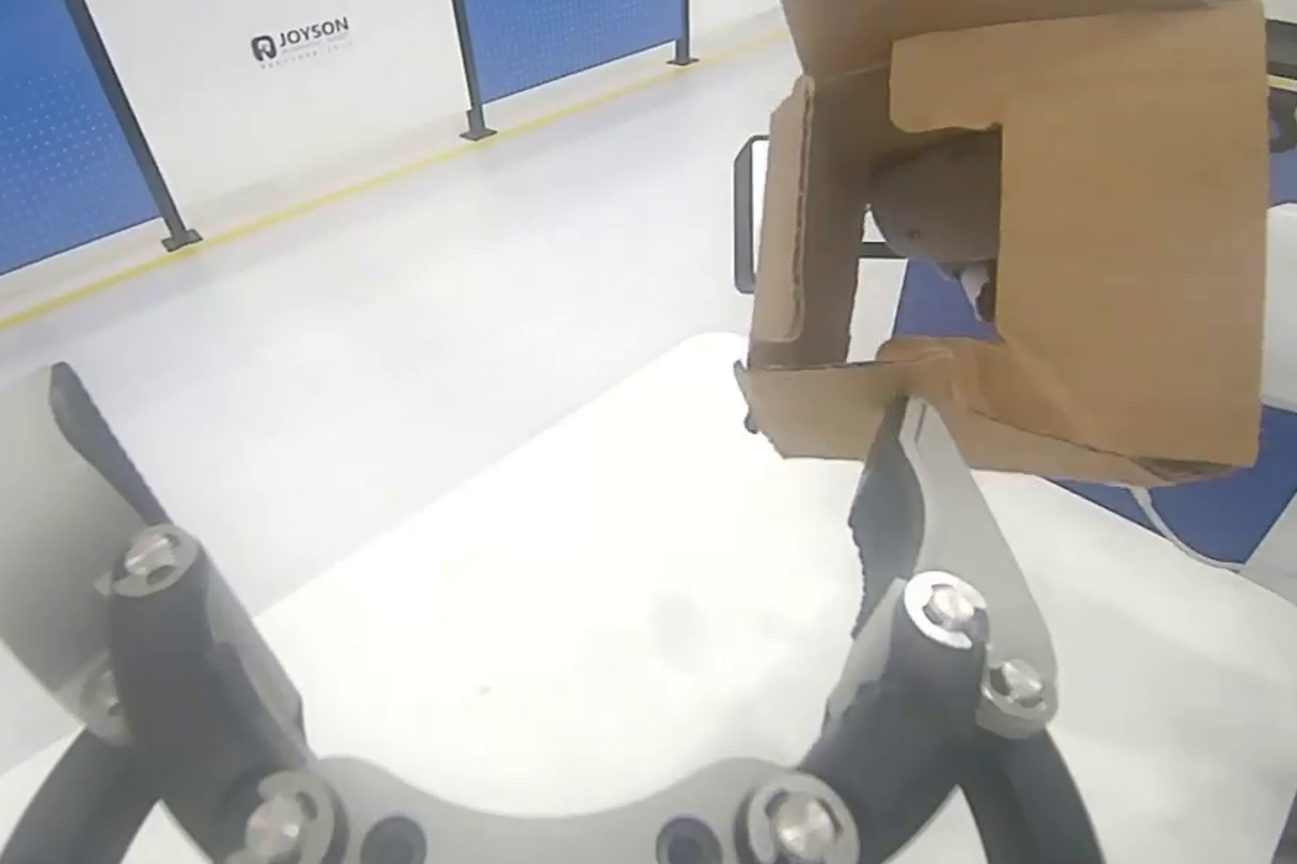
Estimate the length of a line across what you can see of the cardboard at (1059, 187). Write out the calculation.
Real size ~ 8.5 cm
Edge pixels: (768, 168), (1266, 201)
Apparent size = sqrt((1266 - 768)**2 + (201 - 168)**2) = 499 px
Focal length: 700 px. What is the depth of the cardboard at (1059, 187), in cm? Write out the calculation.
Distance from the camera = focal length * real size / apparent size = 700 * 8.5 / 499 = 11.9 cm
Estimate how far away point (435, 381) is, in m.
1.95
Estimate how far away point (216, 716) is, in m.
0.07
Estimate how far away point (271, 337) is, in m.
2.24
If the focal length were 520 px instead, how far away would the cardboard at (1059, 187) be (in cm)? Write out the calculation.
Distance from the camera = focal length * real size / apparent size = 520 * 8.5 / 499 = 8.9 cm
